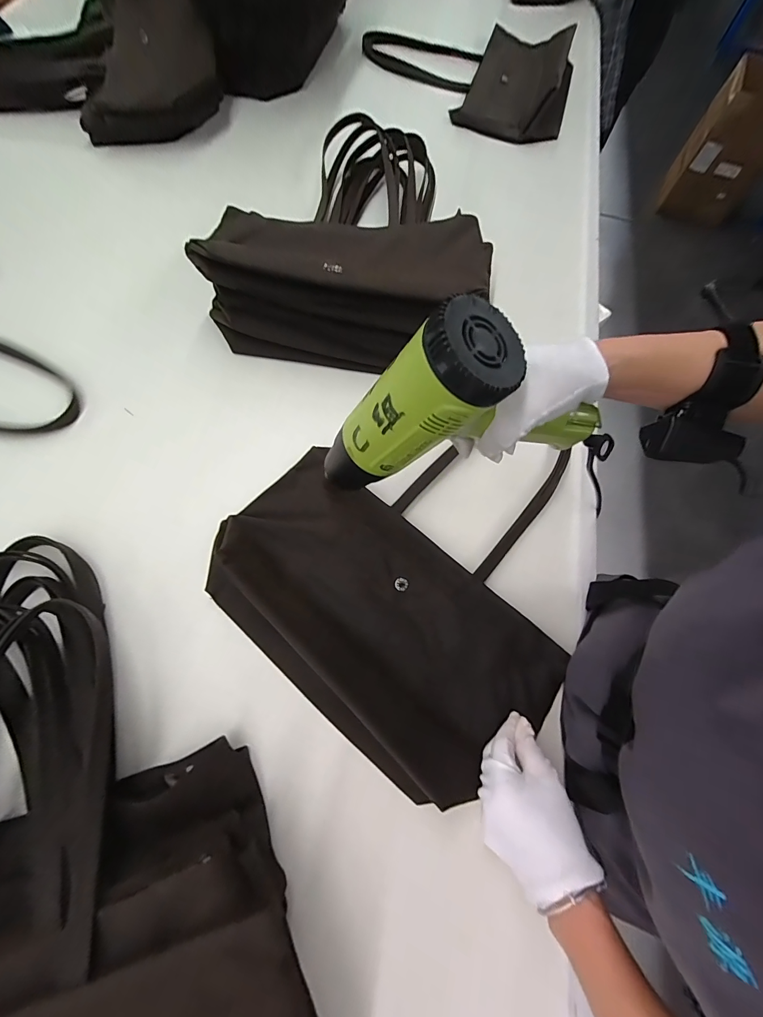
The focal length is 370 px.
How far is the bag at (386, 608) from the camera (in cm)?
44.0
